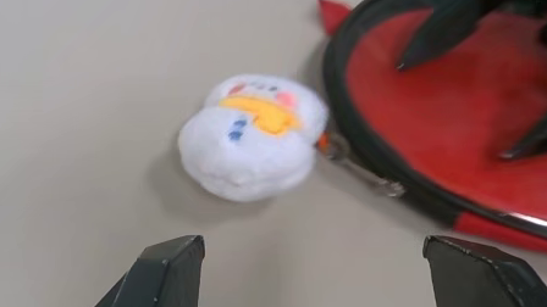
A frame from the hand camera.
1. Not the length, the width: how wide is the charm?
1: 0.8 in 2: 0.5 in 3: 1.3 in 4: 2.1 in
4
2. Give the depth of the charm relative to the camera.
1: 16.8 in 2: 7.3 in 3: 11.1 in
2
